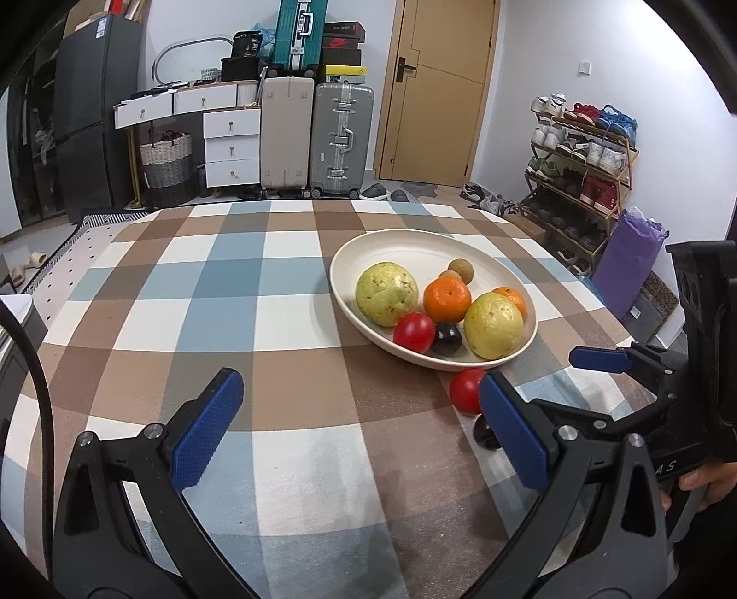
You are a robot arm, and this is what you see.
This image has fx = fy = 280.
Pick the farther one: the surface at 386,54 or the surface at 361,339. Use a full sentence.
Depth comparison of the surface at 386,54 and the surface at 361,339: the farther is the surface at 386,54.
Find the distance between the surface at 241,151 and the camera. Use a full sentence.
The surface at 241,151 has a depth from the camera of 142.9 cm.
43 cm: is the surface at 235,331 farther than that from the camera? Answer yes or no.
no
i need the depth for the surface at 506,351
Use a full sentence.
Along the camera's viewing axis, the surface at 506,351 is 18.4 cm out.
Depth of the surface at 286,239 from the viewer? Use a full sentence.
The distance from the camera to the surface at 286,239 comes out to 33.2 cm.
